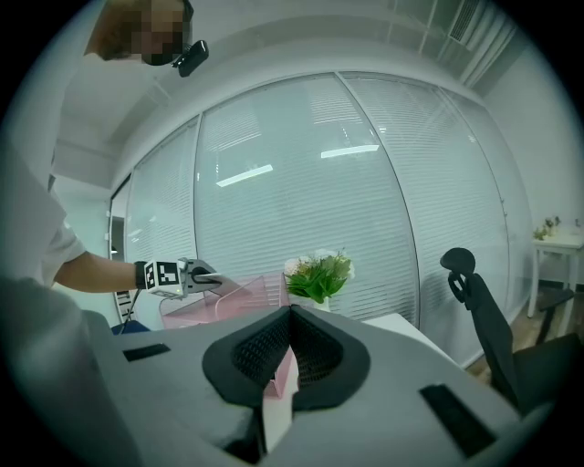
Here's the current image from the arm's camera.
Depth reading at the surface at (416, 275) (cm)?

Around 47.9 cm.

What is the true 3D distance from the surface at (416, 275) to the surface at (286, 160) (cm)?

Around 80.9 cm.

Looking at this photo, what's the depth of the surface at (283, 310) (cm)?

Around 10.2 cm.

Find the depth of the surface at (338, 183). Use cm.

Around 57.5 cm.

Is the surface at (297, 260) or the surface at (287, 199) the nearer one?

The surface at (297, 260).

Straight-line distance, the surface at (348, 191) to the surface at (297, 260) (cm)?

Around 37.0 cm.

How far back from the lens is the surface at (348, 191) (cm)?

Around 56.5 cm.

